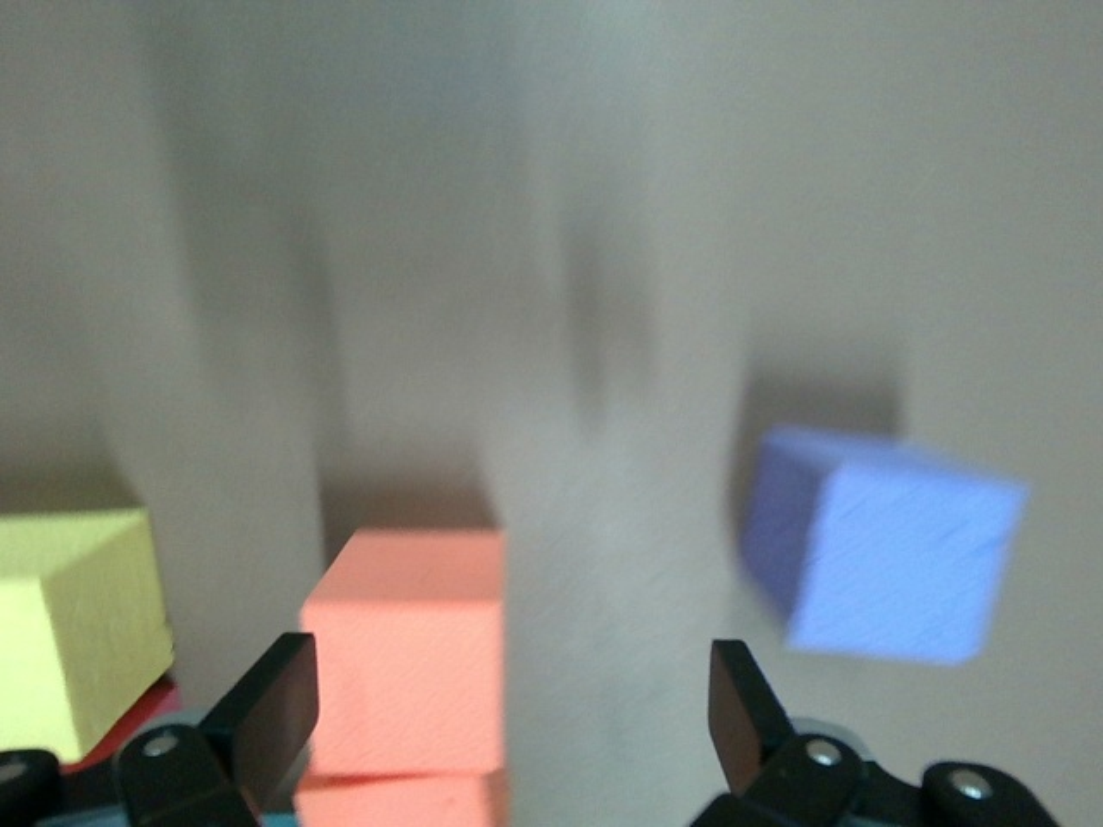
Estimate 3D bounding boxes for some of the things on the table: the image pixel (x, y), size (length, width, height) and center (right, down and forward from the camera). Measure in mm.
blue foam block: [871, 547]; [63, 62, 61]; [107, 41, 232] mm

